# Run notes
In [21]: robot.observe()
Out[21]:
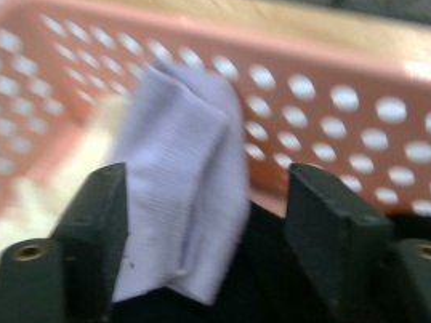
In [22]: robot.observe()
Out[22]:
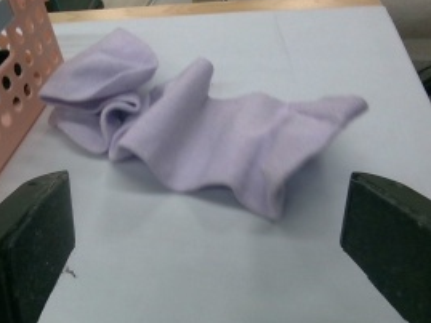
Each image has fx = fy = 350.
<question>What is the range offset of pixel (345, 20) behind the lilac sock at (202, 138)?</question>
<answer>Taking the lilac sock at (202, 138) as the reference, pixel (345, 20) is farther away by 3.5 in.</answer>
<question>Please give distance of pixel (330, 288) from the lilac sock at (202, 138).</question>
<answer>Pixel (330, 288) and the lilac sock at (202, 138) sit about 4.2 in from each other.</answer>
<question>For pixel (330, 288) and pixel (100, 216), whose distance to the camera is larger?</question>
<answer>Measured from the camera, the farther of pixel (330, 288) and pixel (100, 216) is pixel (100, 216).</answer>
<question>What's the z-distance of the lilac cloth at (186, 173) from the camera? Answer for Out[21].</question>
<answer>The camera sees the lilac cloth at (186, 173) at a depth of 5.1 in.</answer>
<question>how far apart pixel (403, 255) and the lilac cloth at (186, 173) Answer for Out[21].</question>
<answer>Measured point to point, pixel (403, 255) and the lilac cloth at (186, 173) are 3.0 in apart.</answer>
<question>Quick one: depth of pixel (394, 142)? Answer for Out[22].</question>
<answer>As far as I can tell, pixel (394, 142) is 7.8 in from the camera.</answer>
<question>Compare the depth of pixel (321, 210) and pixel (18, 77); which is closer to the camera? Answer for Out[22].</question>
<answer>Out of pixel (321, 210) and pixel (18, 77), closest to the camera is pixel (321, 210).</answer>
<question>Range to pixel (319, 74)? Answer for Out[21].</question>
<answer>The distance from the camera to pixel (319, 74) is 4.8 in.</answer>
